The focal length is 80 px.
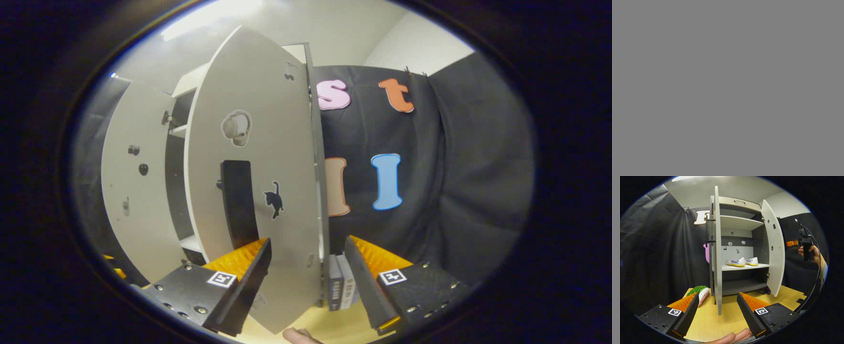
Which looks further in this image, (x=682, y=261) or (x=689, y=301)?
(x=682, y=261)

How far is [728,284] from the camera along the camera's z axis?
1.934 feet

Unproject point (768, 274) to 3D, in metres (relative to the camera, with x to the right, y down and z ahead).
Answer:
(0.317, 0.140, 0.572)

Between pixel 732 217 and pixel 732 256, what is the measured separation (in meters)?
0.426

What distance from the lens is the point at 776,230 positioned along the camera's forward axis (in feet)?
1.470

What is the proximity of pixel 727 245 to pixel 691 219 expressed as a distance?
0.675m

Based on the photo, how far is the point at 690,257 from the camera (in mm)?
788

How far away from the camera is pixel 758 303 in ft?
0.319

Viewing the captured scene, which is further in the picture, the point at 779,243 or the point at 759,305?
the point at 779,243

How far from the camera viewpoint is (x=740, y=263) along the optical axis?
525 mm

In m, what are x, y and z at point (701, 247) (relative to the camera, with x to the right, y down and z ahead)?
(-0.368, -0.174, 0.831)

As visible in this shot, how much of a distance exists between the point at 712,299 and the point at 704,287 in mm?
140

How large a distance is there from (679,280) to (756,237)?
3.252 ft

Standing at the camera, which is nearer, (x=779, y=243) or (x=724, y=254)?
(x=779, y=243)

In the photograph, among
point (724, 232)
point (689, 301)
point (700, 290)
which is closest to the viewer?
point (689, 301)

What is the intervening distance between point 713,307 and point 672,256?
663 millimetres

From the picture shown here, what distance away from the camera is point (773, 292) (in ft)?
1.568

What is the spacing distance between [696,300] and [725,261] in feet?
2.112

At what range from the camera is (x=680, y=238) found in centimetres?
69.2

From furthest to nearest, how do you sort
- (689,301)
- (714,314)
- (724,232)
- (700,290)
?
(724,232), (700,290), (714,314), (689,301)

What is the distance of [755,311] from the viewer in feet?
0.228

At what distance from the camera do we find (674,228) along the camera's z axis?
55.9 centimetres

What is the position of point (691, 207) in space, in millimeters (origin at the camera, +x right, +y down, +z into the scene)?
(-573, -969, 759)
